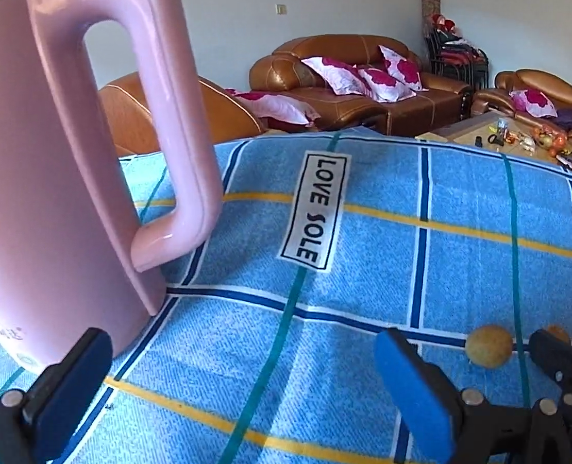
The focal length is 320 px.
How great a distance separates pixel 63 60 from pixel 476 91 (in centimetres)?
355.2

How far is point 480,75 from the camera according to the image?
9.403 ft

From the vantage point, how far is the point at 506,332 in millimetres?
140

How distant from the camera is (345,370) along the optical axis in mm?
150

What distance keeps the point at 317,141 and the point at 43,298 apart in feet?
0.75

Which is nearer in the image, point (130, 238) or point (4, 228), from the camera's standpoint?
point (4, 228)

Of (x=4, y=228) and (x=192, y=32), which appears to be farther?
(x=192, y=32)

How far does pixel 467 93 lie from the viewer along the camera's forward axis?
8.598 ft

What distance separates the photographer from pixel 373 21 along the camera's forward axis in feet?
8.80

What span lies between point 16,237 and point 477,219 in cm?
28.0

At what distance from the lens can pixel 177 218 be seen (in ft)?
0.50

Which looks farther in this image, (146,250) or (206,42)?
(206,42)

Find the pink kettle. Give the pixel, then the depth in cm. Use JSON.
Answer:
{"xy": [18, 167], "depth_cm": 9.4}

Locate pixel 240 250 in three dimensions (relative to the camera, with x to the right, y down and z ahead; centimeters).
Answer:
(-3.1, 1.3, 21.6)

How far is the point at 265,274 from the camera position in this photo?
198 millimetres

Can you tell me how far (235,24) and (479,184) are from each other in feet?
7.54

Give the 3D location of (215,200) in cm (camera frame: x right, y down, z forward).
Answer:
(-3.4, -1.5, 14.8)

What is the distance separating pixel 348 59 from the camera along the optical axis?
2.28 metres
